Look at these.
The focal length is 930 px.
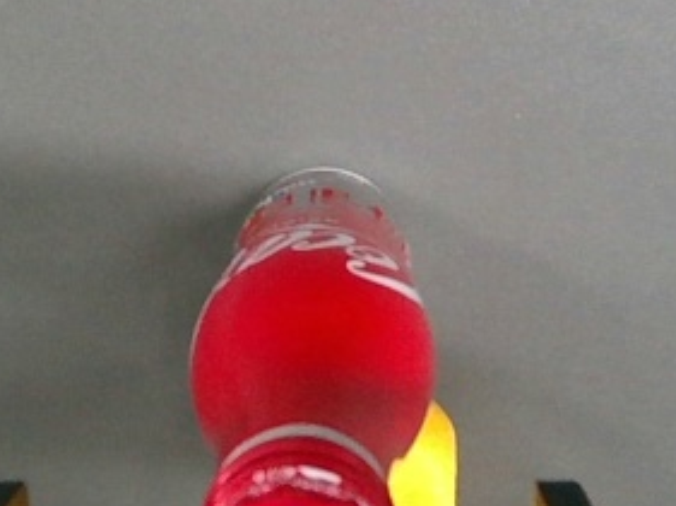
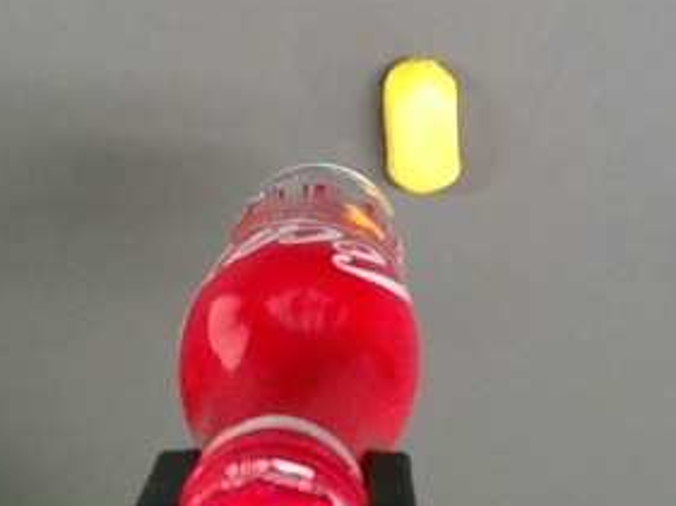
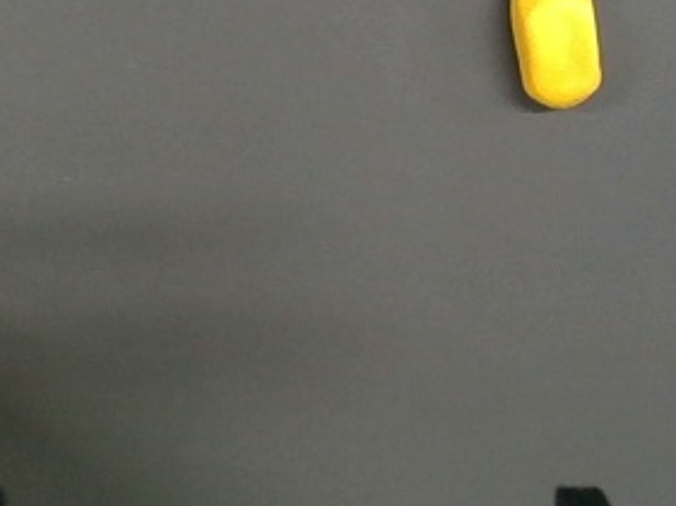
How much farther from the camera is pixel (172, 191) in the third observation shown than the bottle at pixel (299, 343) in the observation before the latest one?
417 millimeters
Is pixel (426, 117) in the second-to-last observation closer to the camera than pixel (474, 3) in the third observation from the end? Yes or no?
No
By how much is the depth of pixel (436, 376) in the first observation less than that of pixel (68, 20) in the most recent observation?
235 millimeters
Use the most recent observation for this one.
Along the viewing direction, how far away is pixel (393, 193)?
Approximately 579 millimeters
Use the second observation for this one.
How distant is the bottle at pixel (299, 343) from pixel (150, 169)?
Approximately 444 millimeters
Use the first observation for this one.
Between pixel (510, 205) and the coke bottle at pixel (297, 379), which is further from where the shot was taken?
Pixel (510, 205)
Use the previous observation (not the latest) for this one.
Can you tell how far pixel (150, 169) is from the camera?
Approximately 587 millimeters
